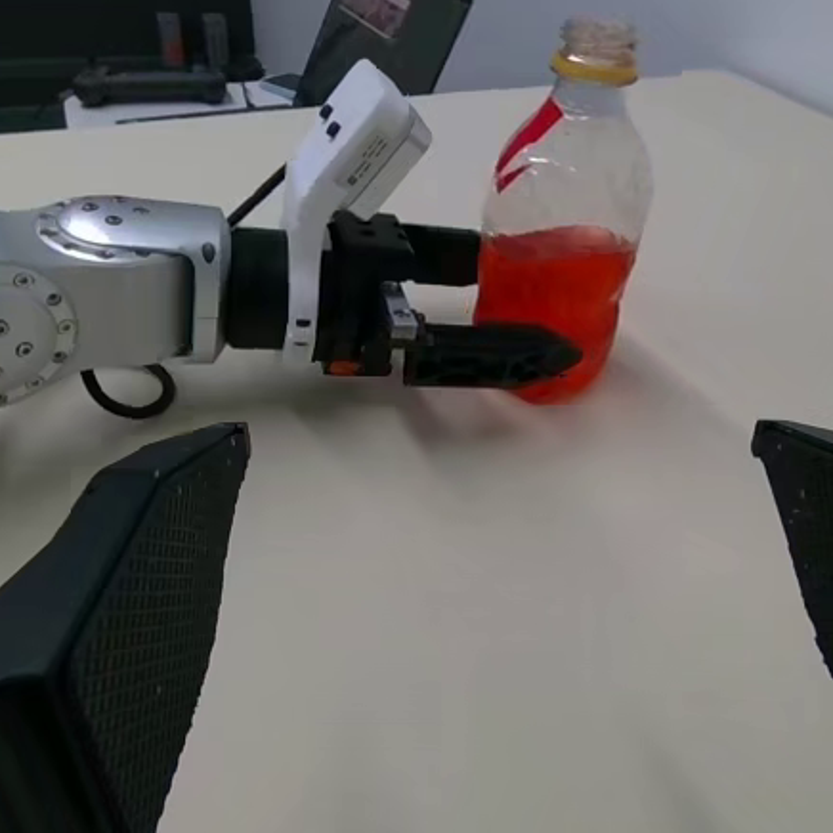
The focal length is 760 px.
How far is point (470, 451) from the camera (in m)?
0.331
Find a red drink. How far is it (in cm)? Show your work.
Pixel: (558, 279)
Edge pixels: (477, 306), (616, 319)
Span in pixels = √((616 - 477)² + (319 - 306)²) = 140 px
Real span ≈ 6.1 cm
Depth = focal length · real span / span in pixels = 760 · 6.1 / 140 = 33.1 cm
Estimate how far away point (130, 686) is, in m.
0.065
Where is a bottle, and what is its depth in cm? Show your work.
Pixel: (572, 193)
Edge pixels: (491, 189), (641, 229)
Span in pixels = √((641 - 491)² + (229 - 189)²) = 155 px
Real span ≈ 6.3 cm
Depth = focal length · real span / span in pixels = 760 · 6.3 / 155 = 30.9 cm
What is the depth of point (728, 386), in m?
0.375
